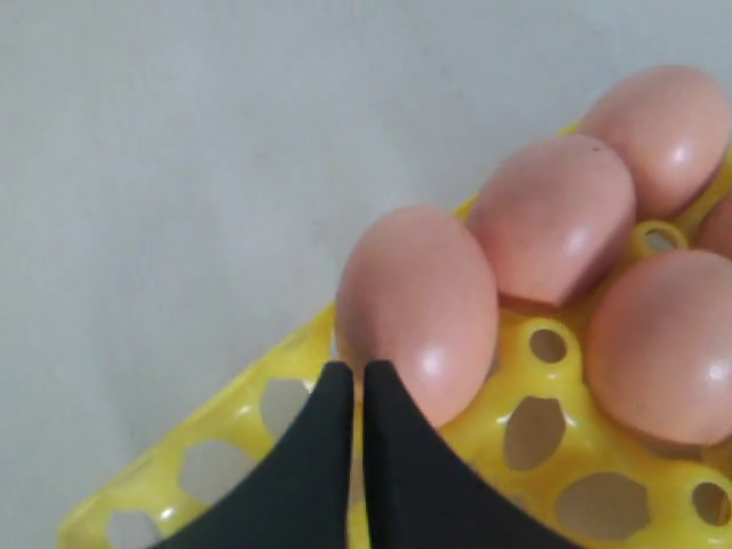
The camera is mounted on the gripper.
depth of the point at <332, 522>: 2.5 inches
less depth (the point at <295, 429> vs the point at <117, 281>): The point at <295, 429>
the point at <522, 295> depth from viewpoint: 6.0 inches
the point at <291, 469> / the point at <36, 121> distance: 10.0 inches
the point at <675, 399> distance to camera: 5.0 inches
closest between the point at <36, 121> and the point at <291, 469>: The point at <291, 469>
